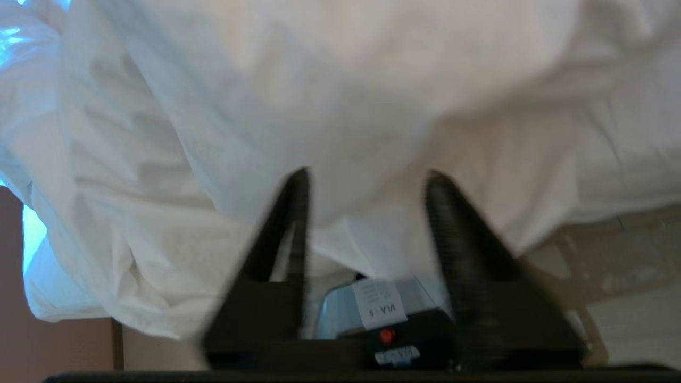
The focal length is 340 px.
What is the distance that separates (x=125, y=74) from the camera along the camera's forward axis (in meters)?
0.270

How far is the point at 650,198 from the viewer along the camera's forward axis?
312 millimetres

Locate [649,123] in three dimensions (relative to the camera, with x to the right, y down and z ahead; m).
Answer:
(0.226, -0.051, 0.253)

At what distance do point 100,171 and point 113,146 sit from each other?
0.124 feet

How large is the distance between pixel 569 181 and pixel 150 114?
338 mm

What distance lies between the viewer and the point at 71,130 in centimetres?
33.2

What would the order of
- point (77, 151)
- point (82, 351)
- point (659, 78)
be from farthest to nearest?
point (82, 351), point (77, 151), point (659, 78)

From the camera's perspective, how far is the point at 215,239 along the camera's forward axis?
38.1 cm

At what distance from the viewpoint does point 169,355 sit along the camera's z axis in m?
1.450

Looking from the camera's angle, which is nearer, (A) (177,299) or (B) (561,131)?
(B) (561,131)

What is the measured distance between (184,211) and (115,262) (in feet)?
0.457

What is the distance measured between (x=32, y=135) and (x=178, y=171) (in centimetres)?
25.1

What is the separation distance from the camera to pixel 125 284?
16.70 inches

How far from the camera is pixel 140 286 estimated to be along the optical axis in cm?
43.3

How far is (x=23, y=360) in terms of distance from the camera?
1415mm

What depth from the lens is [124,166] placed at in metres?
0.329

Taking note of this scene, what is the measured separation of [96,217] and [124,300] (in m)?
0.107

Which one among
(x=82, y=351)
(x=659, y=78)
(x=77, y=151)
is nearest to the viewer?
(x=659, y=78)

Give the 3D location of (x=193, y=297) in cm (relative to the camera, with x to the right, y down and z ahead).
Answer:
(-17.9, 12.6, 41.3)

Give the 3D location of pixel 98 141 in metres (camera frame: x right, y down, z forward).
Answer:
(-0.230, -0.048, 0.323)

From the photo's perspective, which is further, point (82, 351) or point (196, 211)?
point (82, 351)

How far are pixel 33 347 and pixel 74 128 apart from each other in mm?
1692

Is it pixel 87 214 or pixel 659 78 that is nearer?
pixel 659 78
